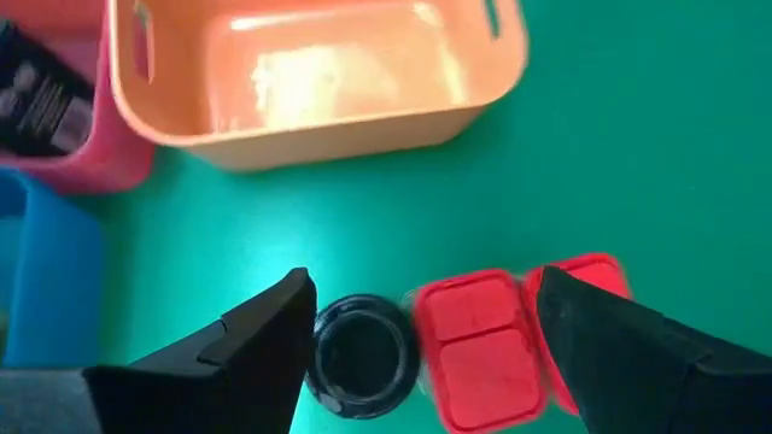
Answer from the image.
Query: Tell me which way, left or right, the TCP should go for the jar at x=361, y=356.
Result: Left, no doubt.
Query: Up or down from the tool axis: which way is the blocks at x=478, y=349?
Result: You'd move down.
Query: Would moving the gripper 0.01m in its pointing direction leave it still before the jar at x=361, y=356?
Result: Yes.
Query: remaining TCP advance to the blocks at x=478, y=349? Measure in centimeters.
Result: 4.5cm in the pointing direction.
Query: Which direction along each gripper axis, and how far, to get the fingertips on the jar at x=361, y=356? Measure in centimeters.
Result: It's 2.1cm to the left, 4.0cm down and 2.2cm forward in the gripper's frame.
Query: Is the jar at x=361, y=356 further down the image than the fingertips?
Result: Yes.
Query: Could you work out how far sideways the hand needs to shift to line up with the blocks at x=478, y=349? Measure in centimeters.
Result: That's 2.9cm to the right.
